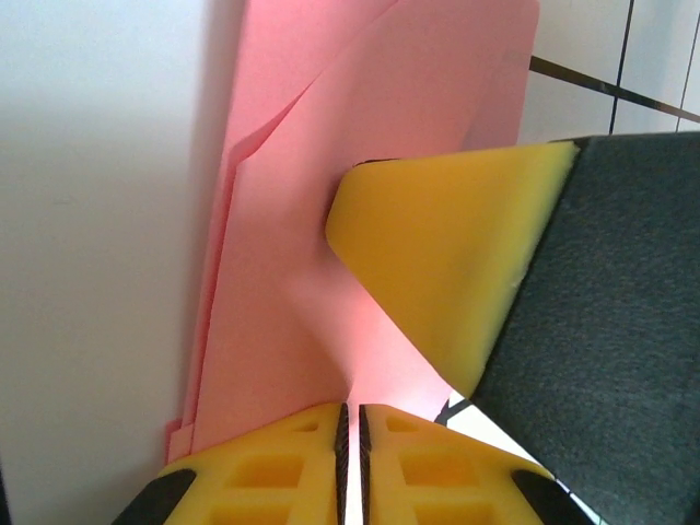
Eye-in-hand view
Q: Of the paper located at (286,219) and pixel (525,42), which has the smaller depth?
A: The paper located at (286,219)
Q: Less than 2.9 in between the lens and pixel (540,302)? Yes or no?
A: Yes
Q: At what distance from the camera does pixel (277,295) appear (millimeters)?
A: ~77 mm
